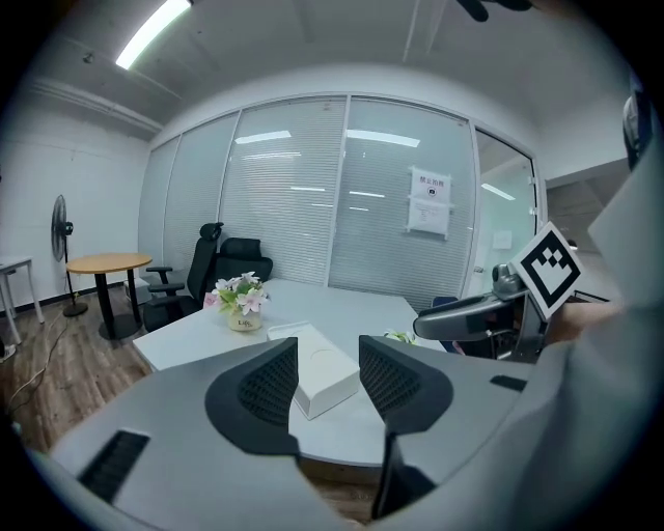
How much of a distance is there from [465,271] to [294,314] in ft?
4.25

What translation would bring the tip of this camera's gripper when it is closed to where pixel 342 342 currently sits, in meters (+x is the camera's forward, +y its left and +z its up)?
(0.398, -0.032, -0.226)

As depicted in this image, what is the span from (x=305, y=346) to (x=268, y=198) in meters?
1.16

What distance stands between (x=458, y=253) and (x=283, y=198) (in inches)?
55.93

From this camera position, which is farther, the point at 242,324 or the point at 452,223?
the point at 452,223

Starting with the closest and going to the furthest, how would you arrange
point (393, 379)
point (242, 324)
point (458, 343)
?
point (393, 379) → point (458, 343) → point (242, 324)

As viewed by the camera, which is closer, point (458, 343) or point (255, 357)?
point (255, 357)

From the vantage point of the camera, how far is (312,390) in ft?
0.79

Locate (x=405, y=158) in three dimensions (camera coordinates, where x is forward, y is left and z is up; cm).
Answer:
(98.1, -55.5, 79.0)

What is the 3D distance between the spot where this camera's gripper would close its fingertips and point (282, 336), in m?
0.35

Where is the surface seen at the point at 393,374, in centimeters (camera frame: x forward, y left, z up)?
(7.1, -3.4, -6.2)

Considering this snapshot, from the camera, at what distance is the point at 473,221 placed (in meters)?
0.96

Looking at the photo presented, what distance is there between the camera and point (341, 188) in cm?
107.3

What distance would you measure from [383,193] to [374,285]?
67.8cm

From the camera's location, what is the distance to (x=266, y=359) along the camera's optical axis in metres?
0.08

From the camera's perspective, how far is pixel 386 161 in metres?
1.00

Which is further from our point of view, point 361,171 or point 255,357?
point 361,171

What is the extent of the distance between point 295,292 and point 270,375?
2.920ft

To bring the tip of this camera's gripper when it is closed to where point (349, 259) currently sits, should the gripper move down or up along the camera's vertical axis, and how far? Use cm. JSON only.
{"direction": "up", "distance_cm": 7.6}

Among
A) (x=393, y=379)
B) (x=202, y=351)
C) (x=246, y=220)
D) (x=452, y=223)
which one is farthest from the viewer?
(x=246, y=220)

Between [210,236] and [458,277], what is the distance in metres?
2.02

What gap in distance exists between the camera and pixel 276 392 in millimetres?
78

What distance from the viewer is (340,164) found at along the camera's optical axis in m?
1.05

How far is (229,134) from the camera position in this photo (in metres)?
1.13

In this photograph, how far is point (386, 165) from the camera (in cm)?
100.9

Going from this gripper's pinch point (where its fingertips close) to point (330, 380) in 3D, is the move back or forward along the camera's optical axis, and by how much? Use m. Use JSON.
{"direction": "forward", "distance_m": 0.159}

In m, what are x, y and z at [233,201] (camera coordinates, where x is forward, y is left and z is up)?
(1.195, 0.858, 0.540)
